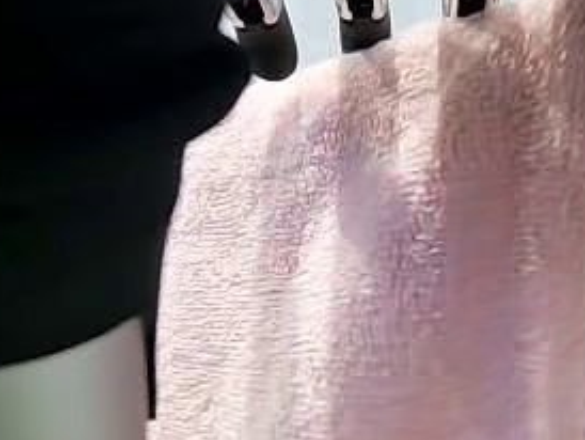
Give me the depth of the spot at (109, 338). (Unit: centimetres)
Its depth is about 7.6cm.
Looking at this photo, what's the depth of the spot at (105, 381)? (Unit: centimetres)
Around 7.7cm.
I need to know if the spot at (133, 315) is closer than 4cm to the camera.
No
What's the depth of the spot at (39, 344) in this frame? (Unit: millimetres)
About 69mm from the camera.
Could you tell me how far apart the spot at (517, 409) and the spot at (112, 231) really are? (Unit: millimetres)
I get 121mm.
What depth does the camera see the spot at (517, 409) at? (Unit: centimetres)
Roughly 15.6cm from the viewpoint.
